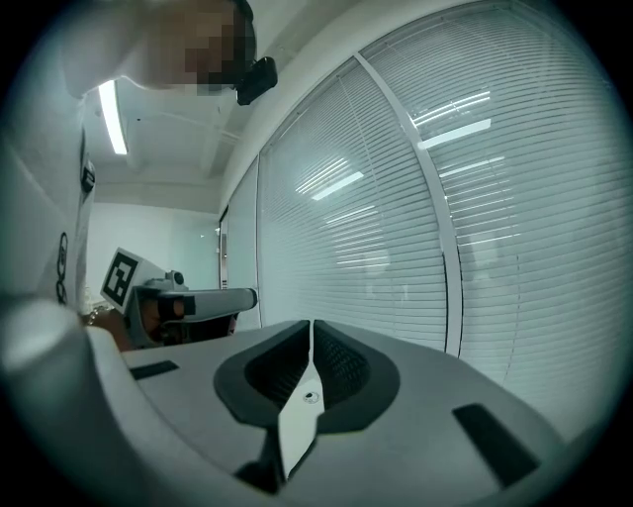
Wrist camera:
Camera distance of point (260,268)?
Its depth is about 1026 millimeters.
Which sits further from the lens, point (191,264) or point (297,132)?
Point (191,264) is further.
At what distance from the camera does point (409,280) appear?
Around 374 millimeters.
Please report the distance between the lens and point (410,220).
It's about 376 millimeters away.
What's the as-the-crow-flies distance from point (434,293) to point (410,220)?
Just about 209 millimeters.
